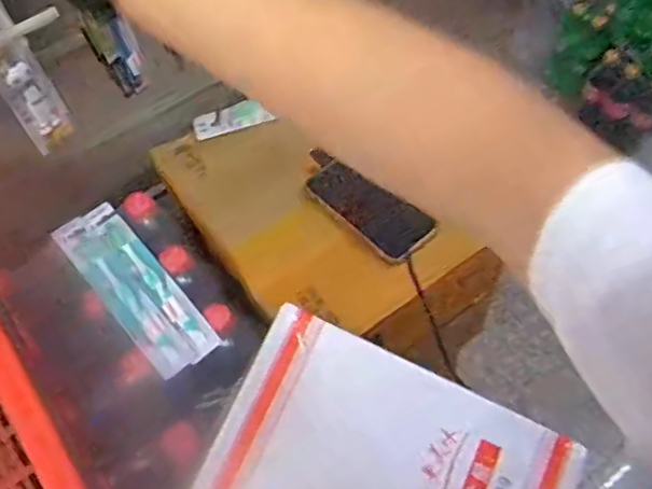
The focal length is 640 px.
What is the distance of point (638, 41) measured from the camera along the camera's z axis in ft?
4.756

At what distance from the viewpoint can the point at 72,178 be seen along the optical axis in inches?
28.46

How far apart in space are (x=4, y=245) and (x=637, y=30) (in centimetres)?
138.7

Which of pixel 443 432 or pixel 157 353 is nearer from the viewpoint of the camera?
pixel 443 432

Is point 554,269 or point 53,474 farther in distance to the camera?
point 53,474

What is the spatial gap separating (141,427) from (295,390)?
0.584ft

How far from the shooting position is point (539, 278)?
295mm

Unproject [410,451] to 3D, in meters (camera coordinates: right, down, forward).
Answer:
(0.068, 0.168, 0.514)

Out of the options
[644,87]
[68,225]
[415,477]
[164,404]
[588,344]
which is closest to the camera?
[588,344]

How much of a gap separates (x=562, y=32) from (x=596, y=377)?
152.6 centimetres

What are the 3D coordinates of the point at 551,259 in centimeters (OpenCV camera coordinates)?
(10.2, 0.7, 28.8)

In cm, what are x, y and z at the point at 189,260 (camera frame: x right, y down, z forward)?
(-14.9, 1.7, 69.0)

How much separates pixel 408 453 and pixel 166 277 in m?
0.306

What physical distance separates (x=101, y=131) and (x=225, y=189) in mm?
157

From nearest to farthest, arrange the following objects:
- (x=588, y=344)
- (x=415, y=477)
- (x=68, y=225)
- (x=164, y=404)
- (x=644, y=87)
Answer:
(x=588, y=344), (x=415, y=477), (x=164, y=404), (x=68, y=225), (x=644, y=87)

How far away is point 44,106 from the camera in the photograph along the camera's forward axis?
1.919ft

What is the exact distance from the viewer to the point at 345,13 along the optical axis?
0.939 feet

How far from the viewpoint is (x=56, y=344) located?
67.9 centimetres

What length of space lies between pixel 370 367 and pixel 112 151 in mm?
421

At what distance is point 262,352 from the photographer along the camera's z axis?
1.736 feet

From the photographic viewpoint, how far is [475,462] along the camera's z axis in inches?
20.12

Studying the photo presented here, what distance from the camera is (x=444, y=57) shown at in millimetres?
290

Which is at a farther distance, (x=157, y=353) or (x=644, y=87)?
(x=644, y=87)
